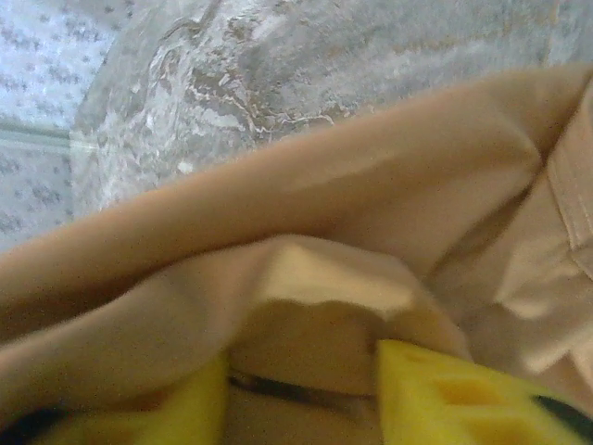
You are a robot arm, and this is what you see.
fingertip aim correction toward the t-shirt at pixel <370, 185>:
Right by 21 millimetres, up by 36 millimetres.
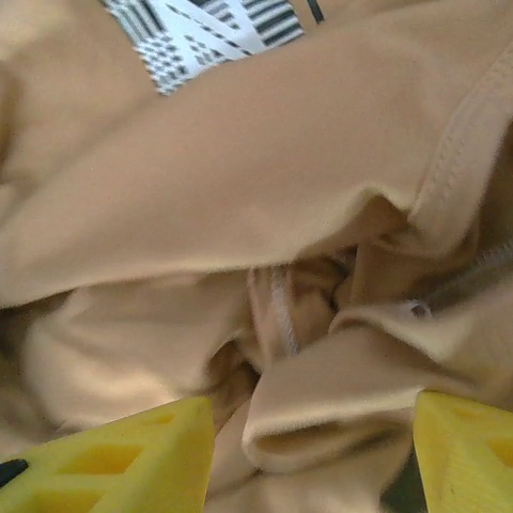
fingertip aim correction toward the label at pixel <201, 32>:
Left by 40 millimetres, up by 82 millimetres.
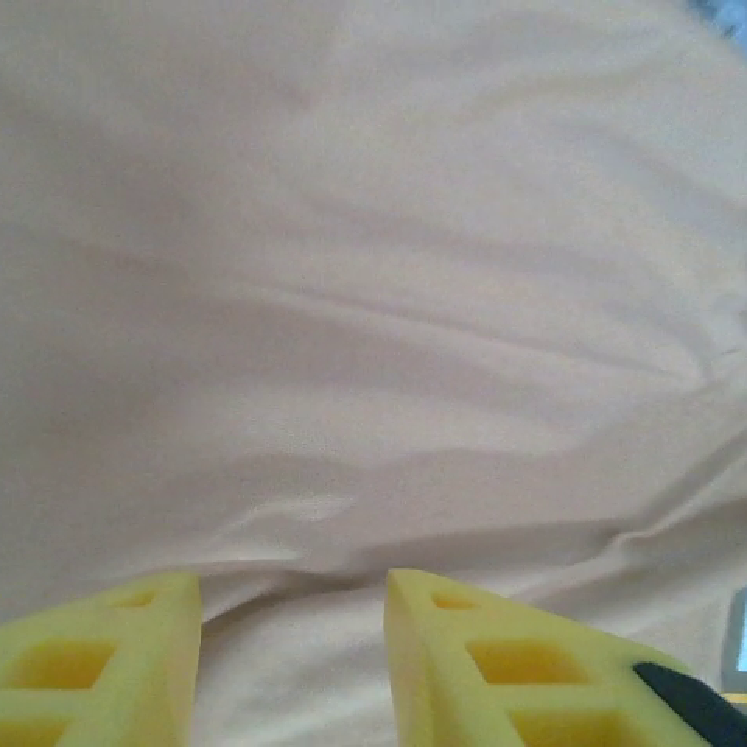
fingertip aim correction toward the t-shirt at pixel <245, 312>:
Left by 11 millimetres, up by 24 millimetres.
